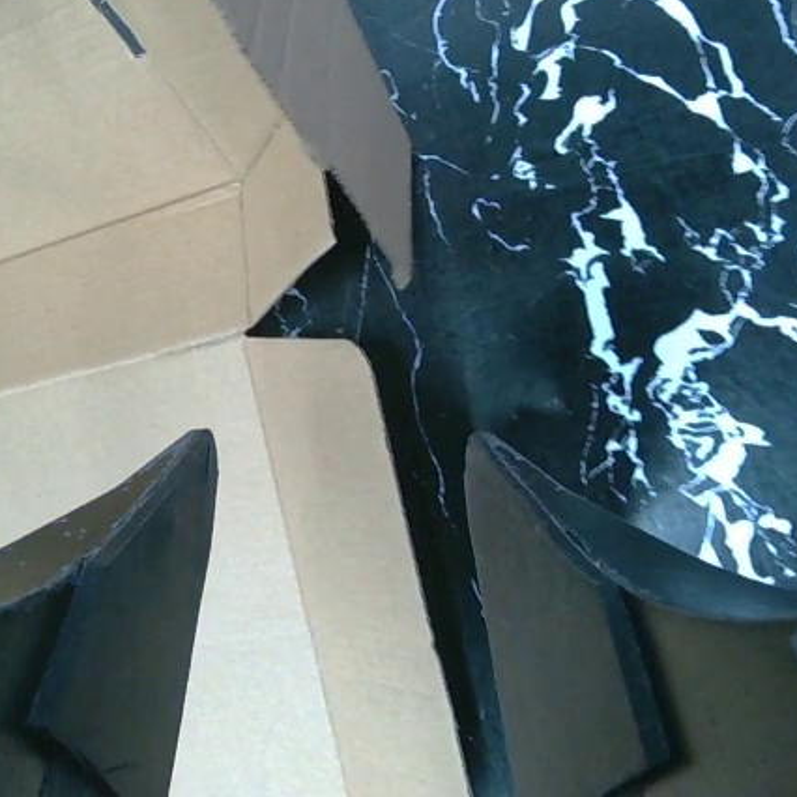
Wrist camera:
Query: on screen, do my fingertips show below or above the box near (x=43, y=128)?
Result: Below.
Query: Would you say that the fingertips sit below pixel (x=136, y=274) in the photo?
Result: Yes.
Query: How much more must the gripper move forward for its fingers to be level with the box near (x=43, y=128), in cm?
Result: 12.9cm.
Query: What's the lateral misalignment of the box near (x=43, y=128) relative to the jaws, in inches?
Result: 3.8in to the left.
